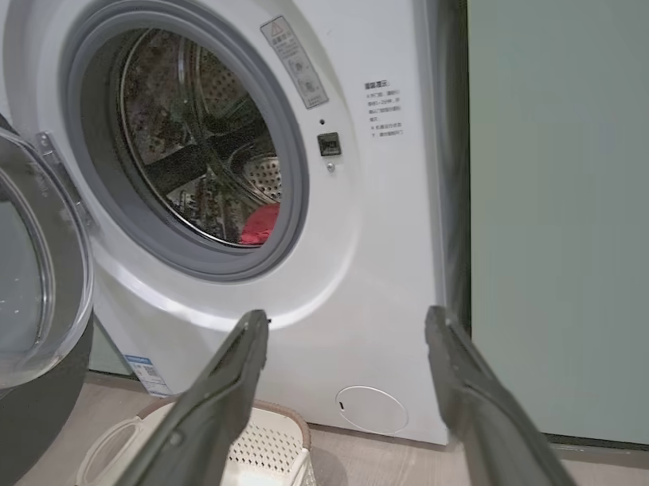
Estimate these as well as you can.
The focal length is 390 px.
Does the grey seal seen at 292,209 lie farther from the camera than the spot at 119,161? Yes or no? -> No.
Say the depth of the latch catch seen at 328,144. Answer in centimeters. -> 39.8 cm.
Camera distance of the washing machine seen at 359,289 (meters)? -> 0.460 m.
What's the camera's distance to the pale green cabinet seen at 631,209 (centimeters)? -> 32.3 cm.
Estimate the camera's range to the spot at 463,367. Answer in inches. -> 3.2 in.
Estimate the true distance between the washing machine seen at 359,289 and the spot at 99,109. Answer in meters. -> 0.408 m.
